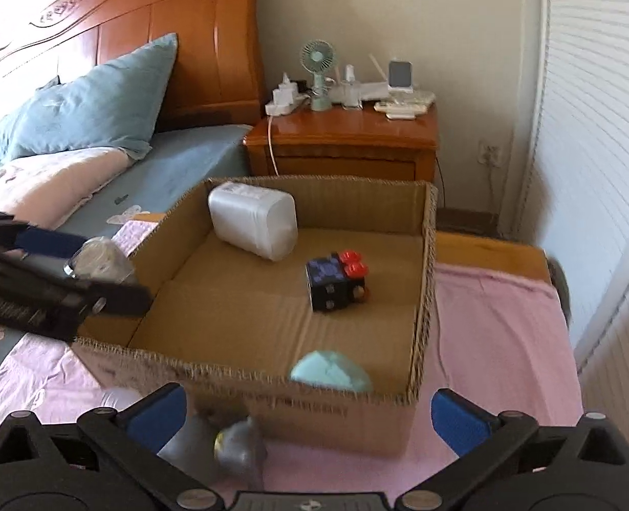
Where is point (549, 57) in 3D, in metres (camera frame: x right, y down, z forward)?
(0.656, -0.584, 0.824)

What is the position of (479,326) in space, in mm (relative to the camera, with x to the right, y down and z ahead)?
(141, 58, 299)

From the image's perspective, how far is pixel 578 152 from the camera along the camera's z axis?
68.9cm

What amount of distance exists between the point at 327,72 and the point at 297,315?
0.98m

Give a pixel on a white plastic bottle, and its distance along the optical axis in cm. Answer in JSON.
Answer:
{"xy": [254, 225], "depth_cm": 35.6}

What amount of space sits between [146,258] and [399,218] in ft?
0.83

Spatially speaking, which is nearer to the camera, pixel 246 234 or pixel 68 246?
pixel 68 246

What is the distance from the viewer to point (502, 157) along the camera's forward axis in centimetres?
115.1

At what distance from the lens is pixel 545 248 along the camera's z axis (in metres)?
0.92

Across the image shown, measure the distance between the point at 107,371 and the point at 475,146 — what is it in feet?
4.07

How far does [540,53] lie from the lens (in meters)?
0.88

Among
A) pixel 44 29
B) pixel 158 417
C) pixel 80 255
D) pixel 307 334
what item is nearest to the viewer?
pixel 158 417

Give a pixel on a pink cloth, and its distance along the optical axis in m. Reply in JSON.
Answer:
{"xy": [492, 318], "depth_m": 0.304}

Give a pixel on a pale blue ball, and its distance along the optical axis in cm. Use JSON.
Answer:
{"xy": [331, 372], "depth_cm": 23.9}

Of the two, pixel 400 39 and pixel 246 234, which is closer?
pixel 246 234

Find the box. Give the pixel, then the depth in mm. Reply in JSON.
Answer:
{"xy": [428, 267], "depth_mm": 256}

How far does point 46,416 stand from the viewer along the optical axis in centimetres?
26.2

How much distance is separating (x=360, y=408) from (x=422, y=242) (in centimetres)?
23.5

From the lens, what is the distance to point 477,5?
2.894 ft

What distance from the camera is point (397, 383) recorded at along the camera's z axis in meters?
0.25

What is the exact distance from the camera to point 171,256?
1.221 feet
